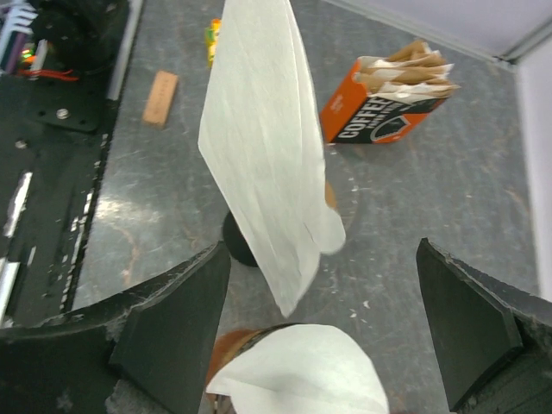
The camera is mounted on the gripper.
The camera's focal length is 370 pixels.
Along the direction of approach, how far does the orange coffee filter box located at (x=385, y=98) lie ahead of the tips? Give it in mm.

307

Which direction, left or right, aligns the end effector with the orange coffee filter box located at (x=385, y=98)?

right

